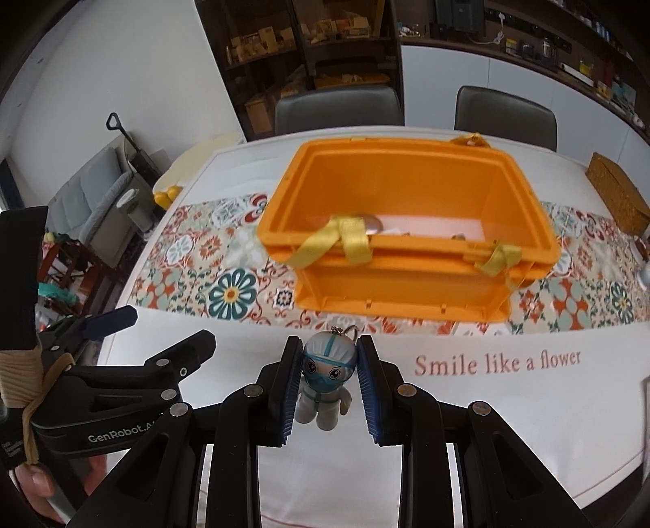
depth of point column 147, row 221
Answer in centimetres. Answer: roughly 149.5 centimetres
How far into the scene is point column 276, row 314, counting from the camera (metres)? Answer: roughly 0.342 metres
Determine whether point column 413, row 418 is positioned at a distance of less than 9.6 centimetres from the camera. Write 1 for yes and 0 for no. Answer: 1
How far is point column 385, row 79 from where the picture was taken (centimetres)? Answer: roughly 92.3 centimetres
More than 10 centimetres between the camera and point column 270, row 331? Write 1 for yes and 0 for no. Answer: 1
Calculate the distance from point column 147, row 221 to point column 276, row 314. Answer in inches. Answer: roughly 71.0 inches
